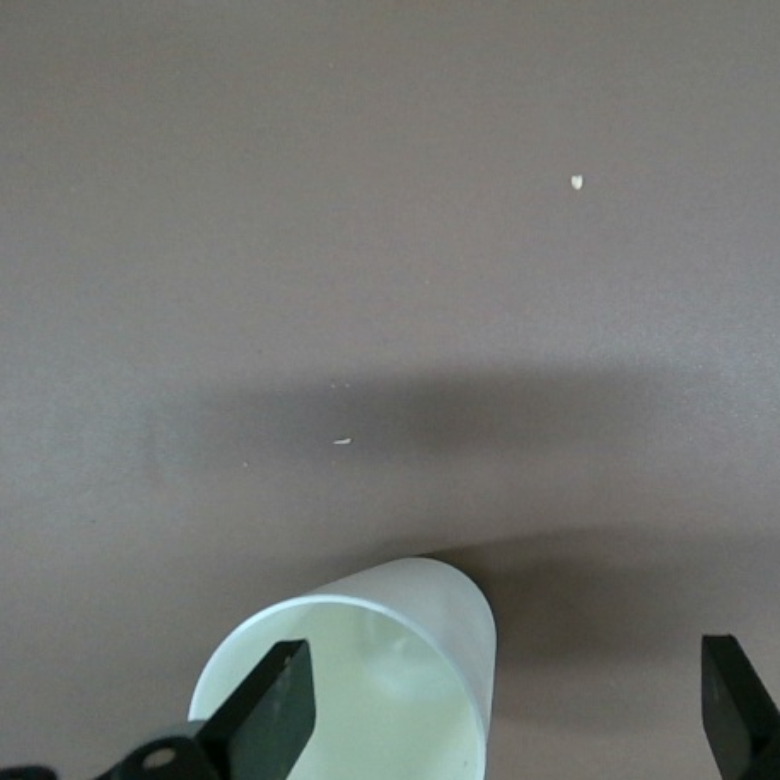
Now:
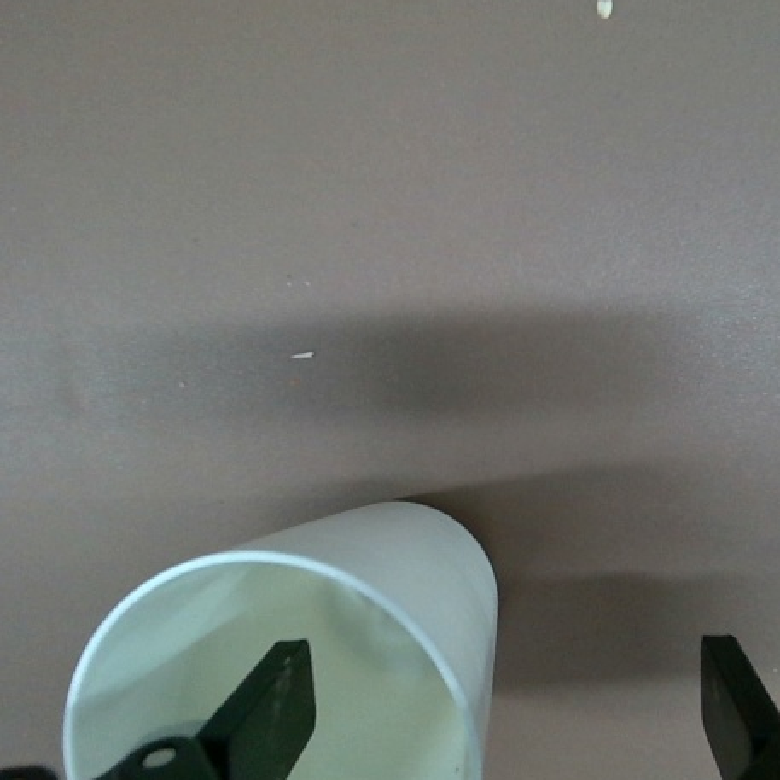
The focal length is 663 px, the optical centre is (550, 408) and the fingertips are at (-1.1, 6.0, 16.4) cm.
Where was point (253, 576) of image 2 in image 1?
[308, 618]
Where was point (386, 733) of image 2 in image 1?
[409, 740]
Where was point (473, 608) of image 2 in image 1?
[476, 631]
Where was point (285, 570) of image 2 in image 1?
[329, 610]
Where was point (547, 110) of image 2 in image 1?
[535, 253]
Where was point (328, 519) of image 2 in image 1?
[362, 573]
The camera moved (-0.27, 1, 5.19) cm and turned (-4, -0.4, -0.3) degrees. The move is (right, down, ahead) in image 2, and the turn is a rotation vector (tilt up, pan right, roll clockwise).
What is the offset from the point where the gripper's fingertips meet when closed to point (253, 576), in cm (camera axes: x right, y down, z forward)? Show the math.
Same point in image 1: (308, 618)
Lens distortion: small
With the camera's turn undone = (308, 618) rotated by (4, 0.4, 0.3) degrees = (317, 566)
Shift in x = 317 - 253 = 64 px
Pixels from centre = 317 - 550 = -233 px
Depth = (focal length · move right - pixels from centre · move ahead) / shift = (663 · (-0.27) - (-233) · 5.19) / 64 = (-179.01 - (-1209.27)) / 64 = 1030.26 / 64 = 16.1 cm
Right of the camera = (x - centre x) · depth / focal length = (253 - 550) · 16.1 / 663 = -7.2 cm
Down from the camera = (y - centre y) · depth / focal length = (576 - 408) · 16.1 / 663 = 4.1 cm
From the fingertips = (right, down, depth) - fingertips = (-7.2, 4.1, 16.1) - (-1.1, 6.0, 16.4) = (-6.1, -1.9, -0.3) cm
If I closed now, would that point be between the fingertips? no
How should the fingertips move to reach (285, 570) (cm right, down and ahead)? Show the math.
Same point in image 1: (329, 610)
Lens distortion: small
With the camera's turn undone = (329, 610) rotated by (4, 0.4, 0.3) degrees = (337, 559)
Shift in x = 337 - 285 = 52 px
Pixels from centre = 337 - 550 = -213 px
Depth = (focal length · move right - pixels from centre · move ahead) / shift = (663 · (-0.27) - (-213) · 5.19) / 52 = (-179.01 - (-1105.47)) / 52 = 926.46 / 52 = 17.8 cm
Right of the camera = (x - centre x) · depth / focal length = (285 - 550) · 17.8 / 663 = -7.1 cm
Down from the camera = (y - centre y) · depth / focal length = (570 - 408) · 17.8 / 663 = 4.3 cm
From the fingertips = (right, down, depth) - fingertips = (-7.1, 4.3, 17.8) - (-1.1, 6.0, 16.4) = (-6.0, -1.7, 1.4) cm
If I closed now, would that point be between the fingertips? no
